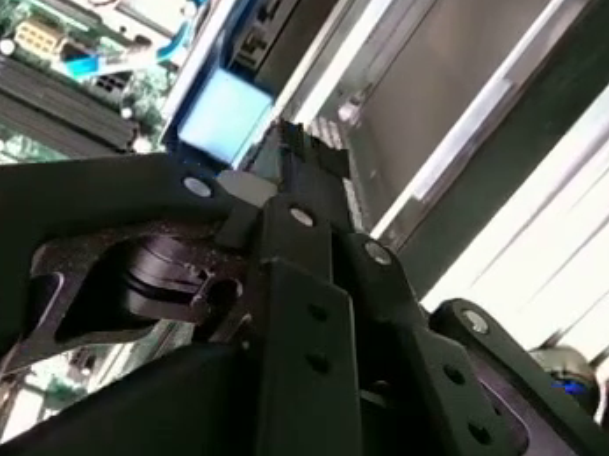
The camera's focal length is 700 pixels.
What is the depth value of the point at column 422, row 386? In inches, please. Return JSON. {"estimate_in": 3.6}
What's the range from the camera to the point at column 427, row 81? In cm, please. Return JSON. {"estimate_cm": 31.5}
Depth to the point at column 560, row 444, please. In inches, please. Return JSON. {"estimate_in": 4.2}
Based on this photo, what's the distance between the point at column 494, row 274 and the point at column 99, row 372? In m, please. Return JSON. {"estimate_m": 0.268}
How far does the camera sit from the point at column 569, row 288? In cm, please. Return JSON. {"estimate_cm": 46.9}
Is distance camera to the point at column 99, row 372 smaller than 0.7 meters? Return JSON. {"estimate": true}
